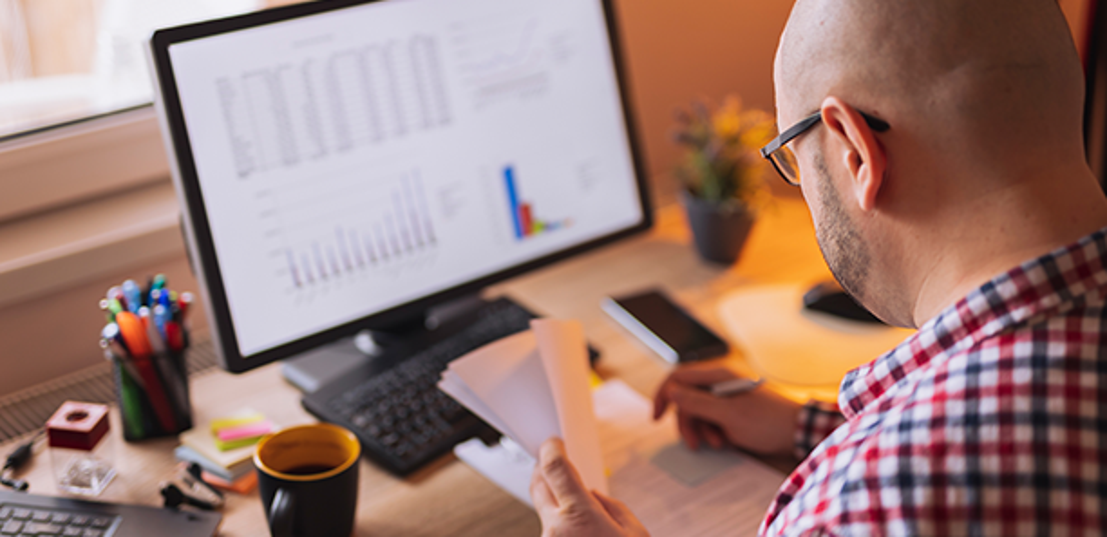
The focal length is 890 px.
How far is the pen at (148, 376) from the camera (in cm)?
92.5
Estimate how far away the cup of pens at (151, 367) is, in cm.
94.5
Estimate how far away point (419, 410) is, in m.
0.992
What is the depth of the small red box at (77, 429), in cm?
83.3
